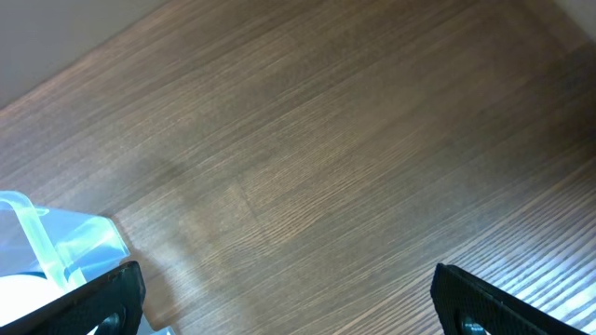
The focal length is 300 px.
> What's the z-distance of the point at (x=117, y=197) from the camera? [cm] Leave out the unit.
40.4
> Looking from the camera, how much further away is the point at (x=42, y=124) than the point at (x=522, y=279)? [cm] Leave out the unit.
8.5
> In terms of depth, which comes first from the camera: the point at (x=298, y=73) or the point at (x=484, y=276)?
point at (x=484, y=276)
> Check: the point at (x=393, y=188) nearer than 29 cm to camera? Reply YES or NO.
NO
